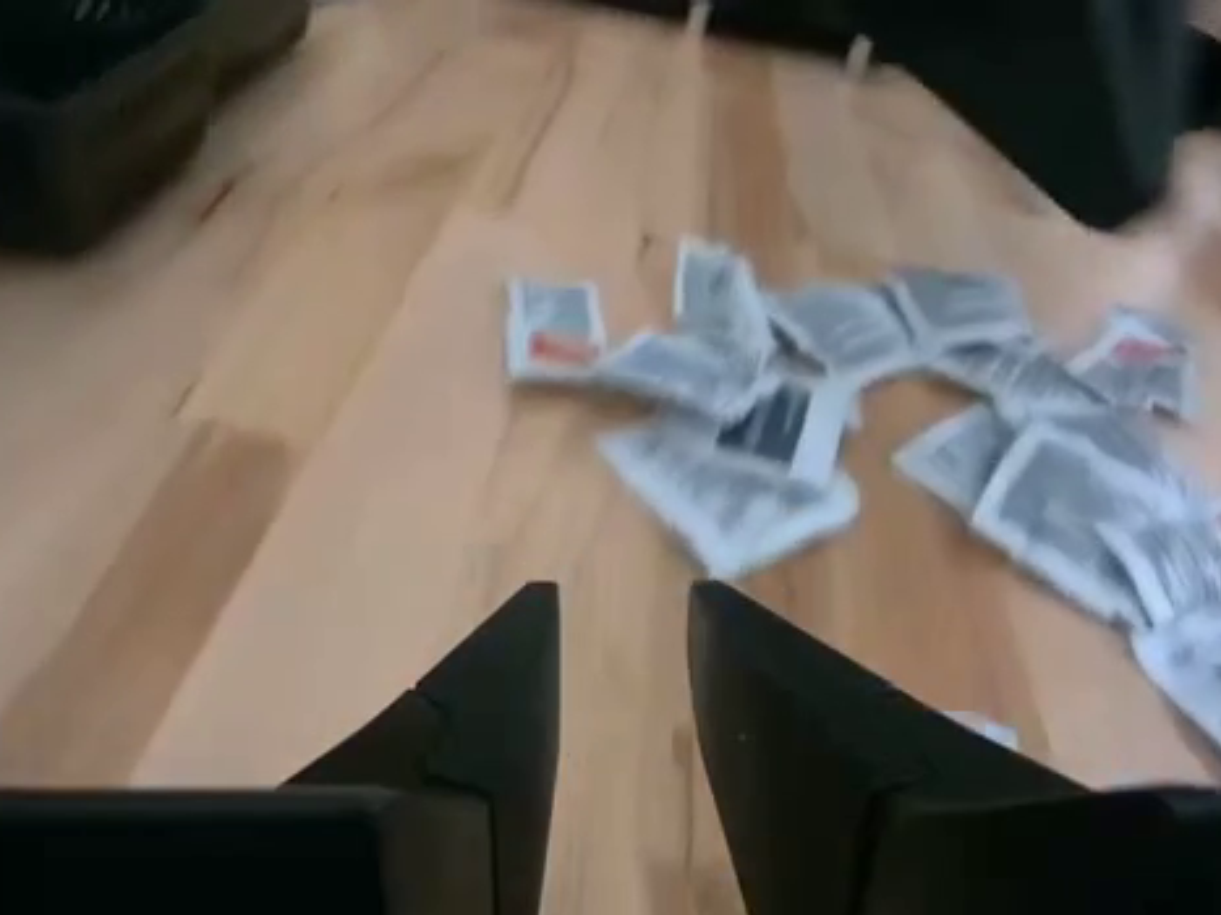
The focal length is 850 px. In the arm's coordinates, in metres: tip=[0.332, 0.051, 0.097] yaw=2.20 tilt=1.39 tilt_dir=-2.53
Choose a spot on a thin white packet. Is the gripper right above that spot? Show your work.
Thin white packet: at (960, 309)
Going straight down, the gripper lands at: (589, 900)
Error right in the picture ≈ 0.132 m
Error up in the picture ≈ 0.196 m
Picture right, in the arm's axes = (cos(yaw), sin(yaw)) = (cos(2.20), sin(2.20)) = (-0.589, 0.808)
Picture up, in the arm's axes = (-sin(yaw), cos(yaw)) = (-0.808, -0.589)
Move = error right × picture right + error up × picture up = 0.132 × (-0.589, 0.808) + 0.196 × (-0.808, -0.589) = (-0.236, -0.009) m
Target = tip + move = (0.332, 0.051) + (-0.236, -0.009) = (0.096, 0.042) m
Distance to move = √((-0.236)² + (-0.009)²) = 0.236 m
Lined up (within 0.02 m)? 0.236 ≥ 0.02, so no
